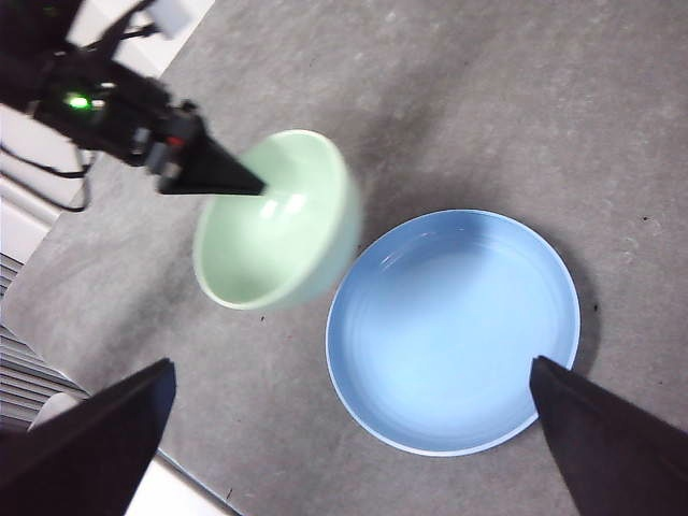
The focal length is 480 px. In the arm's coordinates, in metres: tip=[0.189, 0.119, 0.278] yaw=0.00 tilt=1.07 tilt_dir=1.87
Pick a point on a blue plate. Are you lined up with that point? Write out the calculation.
Blue plate: at (445, 311)
Going straight down, the gripper lands at: (543, 512)
Offset right in the picture ≈ -0.043 m
Offset up in the picture ≈ 0.148 m
Picture right, in the arm's axes = (cos(yaw), sin(yaw)) = (cos(0.00), sin(0.00)) = (1.000, 0.000)
Picture up, in the arm's axes = (-sin(yaw), cos(yaw)) = (0.000, 1.000)
Move = offset right × picture right + offset up × picture up = -0.043 × (1.000, 0.000) + 0.148 × (0.000, 1.000) = (-0.043, 0.148) m
Target = tip + move = (0.189, 0.119) + (-0.043, 0.148) = (0.146, 0.267) m
Distance to move = √((-0.043)² + 0.148²) = 0.154 m
Lined up (within 0.02 m)? 0.154 ≥ 0.02, so no
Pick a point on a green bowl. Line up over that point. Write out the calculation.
Green bowl: at (275, 247)
Going straight down, the gripper lands at: (543, 512)
Offset right in the picture ≈ -0.166 m
Offset up in the picture ≈ 0.204 m
Picture right, in the arm's axes = (cos(yaw), sin(yaw)) = (cos(0.00), sin(0.00)) = (1.000, 0.000)
Picture up, in the arm's axes = (-sin(yaw), cos(yaw)) = (0.000, 1.000)
Move = offset right × picture right + offset up × picture up = -0.166 × (1.000, 0.000) + 0.204 × (0.000, 1.000) = (-0.166, 0.204) m
Target = tip + move = (0.189, 0.119) + (-0.166, 0.204) = (0.023, 0.323) m
Distance to move = √((-0.166)² + 0.204²) = 0.263 m
Lined up before moving (within 0.02 m)? 0.263 ≥ 0.02, so no
